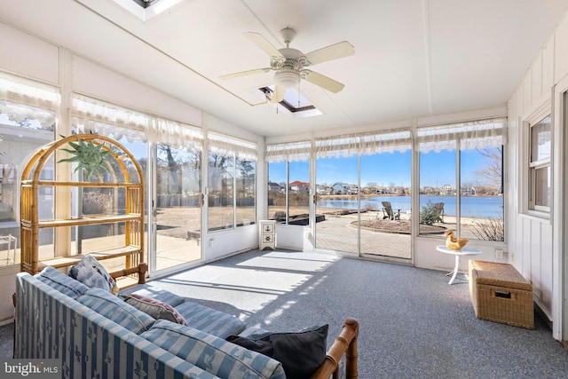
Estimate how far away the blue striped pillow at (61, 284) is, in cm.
151.7
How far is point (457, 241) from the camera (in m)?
3.560
